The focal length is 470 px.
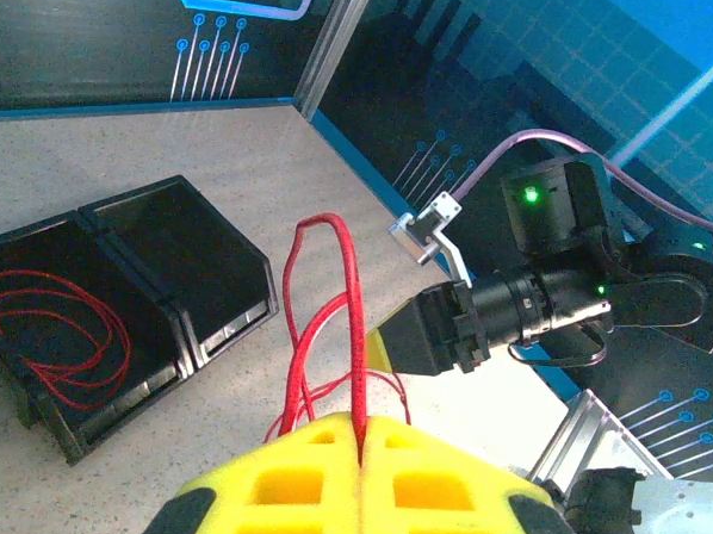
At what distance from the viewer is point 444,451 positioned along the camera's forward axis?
0.07 metres

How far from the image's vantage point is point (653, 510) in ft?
1.26

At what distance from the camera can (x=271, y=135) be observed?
78.1 cm

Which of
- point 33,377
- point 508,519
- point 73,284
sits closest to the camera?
point 508,519

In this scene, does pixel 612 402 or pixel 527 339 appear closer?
pixel 527 339

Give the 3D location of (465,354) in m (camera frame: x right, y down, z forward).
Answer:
(0.080, 0.064, 0.341)

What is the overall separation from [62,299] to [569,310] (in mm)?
446

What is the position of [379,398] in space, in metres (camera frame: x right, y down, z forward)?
(0.027, 0.154, 0.543)

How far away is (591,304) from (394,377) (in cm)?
28.5

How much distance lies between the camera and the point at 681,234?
1.057ft

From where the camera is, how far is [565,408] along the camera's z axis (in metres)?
0.69

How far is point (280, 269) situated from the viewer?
598 mm

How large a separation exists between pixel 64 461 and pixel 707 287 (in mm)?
478

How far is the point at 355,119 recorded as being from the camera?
88.0 centimetres

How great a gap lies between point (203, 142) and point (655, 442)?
81.9 cm

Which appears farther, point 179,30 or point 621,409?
point 621,409

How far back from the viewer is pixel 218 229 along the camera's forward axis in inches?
19.68

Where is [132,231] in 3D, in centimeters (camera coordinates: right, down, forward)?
(-24.2, -3.8, 49.9)

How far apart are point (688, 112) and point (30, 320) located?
74.7 centimetres

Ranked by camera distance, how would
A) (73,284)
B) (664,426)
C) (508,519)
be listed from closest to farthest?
(508,519)
(73,284)
(664,426)

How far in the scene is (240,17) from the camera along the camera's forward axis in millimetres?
698

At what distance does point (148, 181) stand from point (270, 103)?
34.7cm
